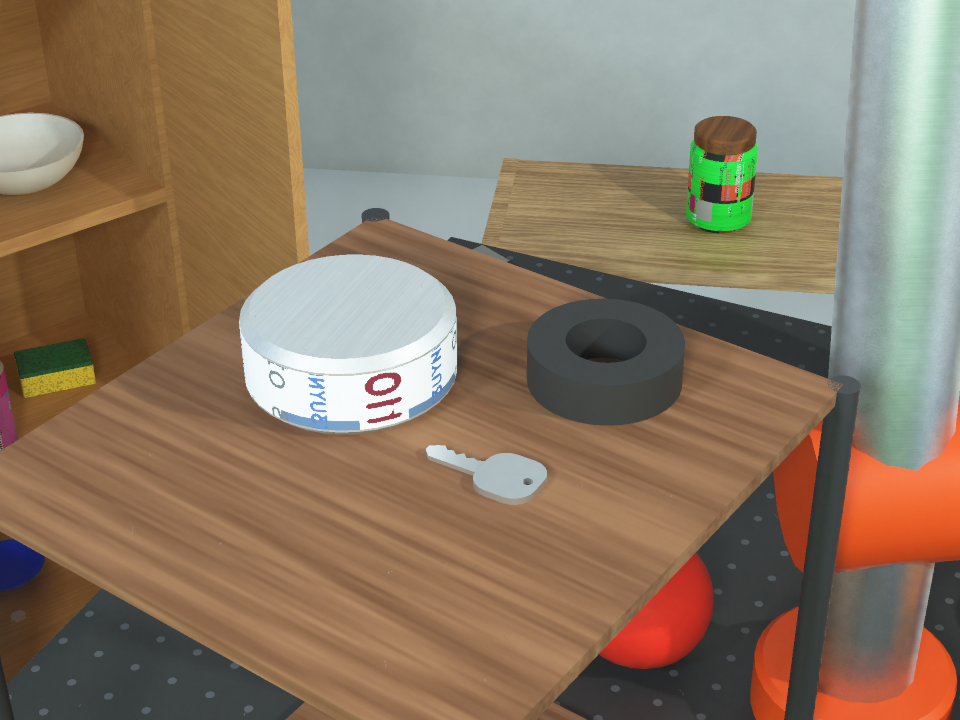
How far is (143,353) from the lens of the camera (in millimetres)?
2165

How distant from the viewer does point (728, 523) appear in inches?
40.11

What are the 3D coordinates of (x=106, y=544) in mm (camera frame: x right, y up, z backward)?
(-132, -65, -600)

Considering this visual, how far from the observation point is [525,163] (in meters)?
1.829

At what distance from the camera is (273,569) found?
0.588 meters

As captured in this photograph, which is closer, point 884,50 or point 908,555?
point 884,50

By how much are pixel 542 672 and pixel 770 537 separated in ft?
1.597

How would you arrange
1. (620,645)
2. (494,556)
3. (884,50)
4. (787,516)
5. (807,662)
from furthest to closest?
(620,645), (787,516), (807,662), (884,50), (494,556)

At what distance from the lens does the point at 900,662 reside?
837 mm

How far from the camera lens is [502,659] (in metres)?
0.551

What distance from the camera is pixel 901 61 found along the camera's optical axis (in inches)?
27.16

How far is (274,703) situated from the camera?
2.947 ft

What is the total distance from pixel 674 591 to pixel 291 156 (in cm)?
88.4

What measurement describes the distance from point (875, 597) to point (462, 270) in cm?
25.4

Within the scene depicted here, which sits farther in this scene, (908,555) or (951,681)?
(951,681)

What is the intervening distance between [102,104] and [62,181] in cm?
11.2

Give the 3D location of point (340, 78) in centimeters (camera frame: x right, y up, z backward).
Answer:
(-26.5, 53.4, -322.8)
